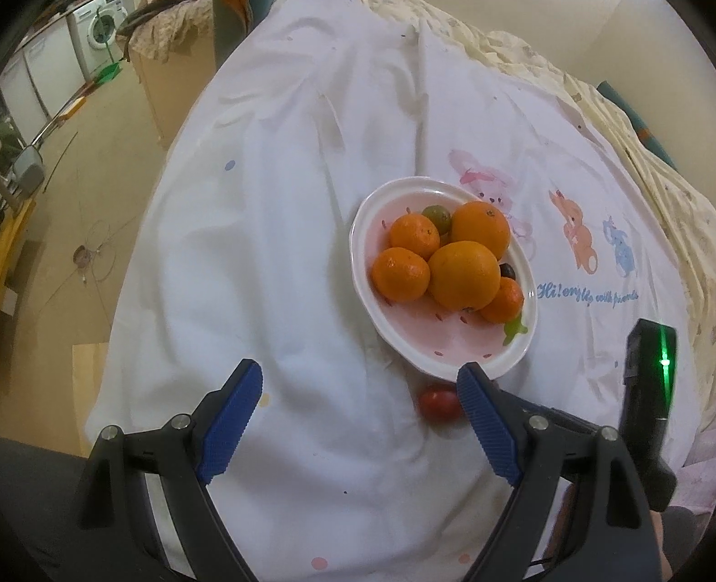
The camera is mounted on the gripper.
Find the greenish fruit and give the pixel. Answer "not visible" if you can't see it.
(438, 217)
From where this photo was taken, how far away is the plate in centimetres? Roughly is fine. Answer "not visible" if you can't see it.
21
Give me the range from the camera to the spot at (387, 225). (Unit: centimetres) Roughly is fine.
24
